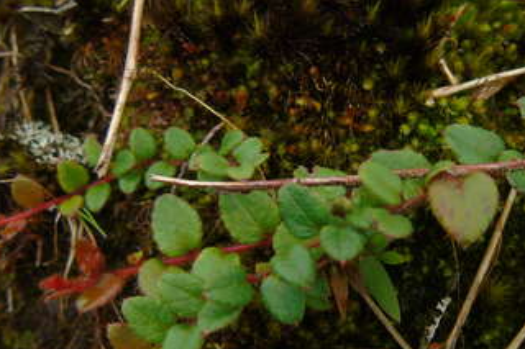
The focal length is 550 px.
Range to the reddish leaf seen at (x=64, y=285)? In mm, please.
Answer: 106
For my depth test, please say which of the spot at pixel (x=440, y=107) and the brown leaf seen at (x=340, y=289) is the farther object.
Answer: spot at pixel (x=440, y=107)
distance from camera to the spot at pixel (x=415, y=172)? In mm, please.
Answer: 88
